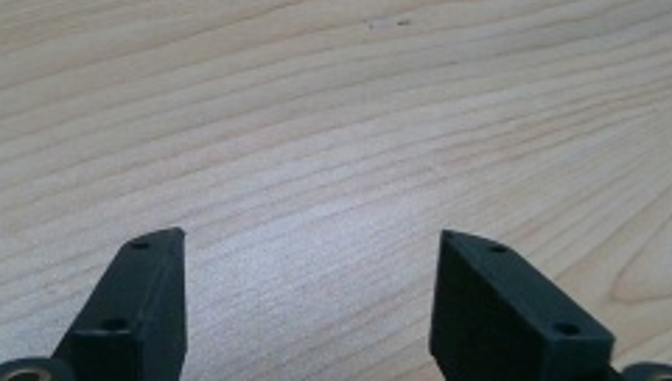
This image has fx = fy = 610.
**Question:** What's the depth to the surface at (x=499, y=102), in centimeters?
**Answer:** Around 20.0 cm.

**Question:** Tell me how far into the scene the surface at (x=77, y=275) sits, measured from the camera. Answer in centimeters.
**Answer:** Around 11.9 cm.

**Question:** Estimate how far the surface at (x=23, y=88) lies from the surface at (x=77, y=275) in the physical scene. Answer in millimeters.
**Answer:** Around 56 mm.

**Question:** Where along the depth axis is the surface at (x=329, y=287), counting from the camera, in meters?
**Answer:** Around 0.138 m.

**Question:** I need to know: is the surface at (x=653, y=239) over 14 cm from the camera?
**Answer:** Yes.

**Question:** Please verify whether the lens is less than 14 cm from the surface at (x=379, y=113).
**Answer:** No.

